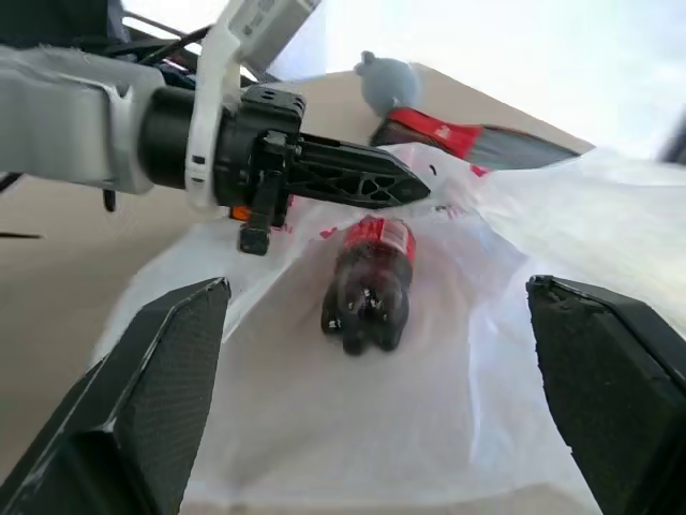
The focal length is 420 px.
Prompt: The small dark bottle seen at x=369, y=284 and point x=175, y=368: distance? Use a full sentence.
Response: The distance separating the small dark bottle seen at x=369, y=284 and point x=175, y=368 is roughly 0.201 m.

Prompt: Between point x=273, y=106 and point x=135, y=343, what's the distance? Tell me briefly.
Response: Straight-line distance, point x=273, y=106 to point x=135, y=343: 0.155 m.

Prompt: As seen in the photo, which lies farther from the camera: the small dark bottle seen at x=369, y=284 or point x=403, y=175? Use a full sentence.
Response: Looking at the small dark bottle seen at x=369, y=284 and point x=403, y=175, the one further back is the small dark bottle seen at x=369, y=284.

